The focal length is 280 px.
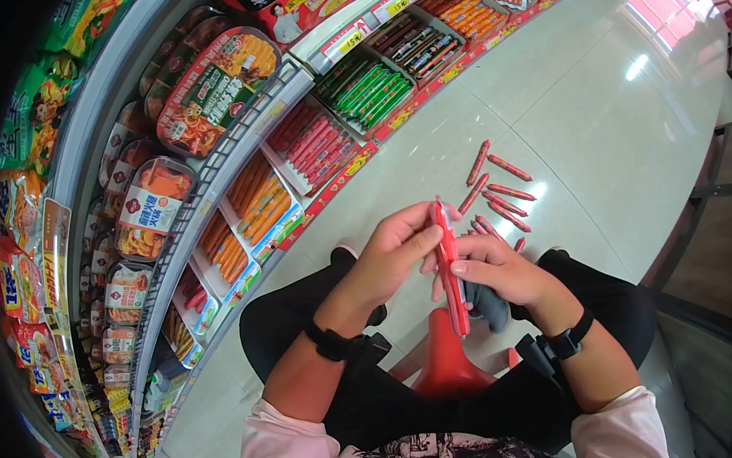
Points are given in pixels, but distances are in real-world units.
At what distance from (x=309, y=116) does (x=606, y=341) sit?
0.850 meters

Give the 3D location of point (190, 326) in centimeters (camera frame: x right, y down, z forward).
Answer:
(-67.1, 34.4, 83.3)

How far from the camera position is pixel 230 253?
81.8 cm

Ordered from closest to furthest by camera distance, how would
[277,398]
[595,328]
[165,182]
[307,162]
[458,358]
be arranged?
[595,328], [277,398], [165,182], [458,358], [307,162]

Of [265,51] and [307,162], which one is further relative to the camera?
[307,162]

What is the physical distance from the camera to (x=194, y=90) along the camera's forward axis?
319 mm

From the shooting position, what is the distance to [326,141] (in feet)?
2.431

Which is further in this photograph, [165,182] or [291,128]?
[291,128]

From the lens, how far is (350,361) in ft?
1.114

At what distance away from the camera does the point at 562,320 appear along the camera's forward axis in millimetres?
261

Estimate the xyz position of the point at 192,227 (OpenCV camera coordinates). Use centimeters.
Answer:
(-34.8, -0.7, 47.0)

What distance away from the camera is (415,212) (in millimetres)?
299

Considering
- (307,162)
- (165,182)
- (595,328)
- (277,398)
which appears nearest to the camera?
(595,328)

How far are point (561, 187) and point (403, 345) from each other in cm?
77.7

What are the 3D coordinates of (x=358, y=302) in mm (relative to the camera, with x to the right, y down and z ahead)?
(-10, 82, 303)

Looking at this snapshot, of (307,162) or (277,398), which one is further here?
(307,162)

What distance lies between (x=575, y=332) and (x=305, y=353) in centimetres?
34.3

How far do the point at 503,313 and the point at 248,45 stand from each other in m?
0.505

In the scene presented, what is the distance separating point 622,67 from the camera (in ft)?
2.183

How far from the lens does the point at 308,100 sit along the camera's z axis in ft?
2.537

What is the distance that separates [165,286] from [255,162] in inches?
17.16

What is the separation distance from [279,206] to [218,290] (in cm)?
36.8

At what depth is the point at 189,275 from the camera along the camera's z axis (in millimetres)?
871
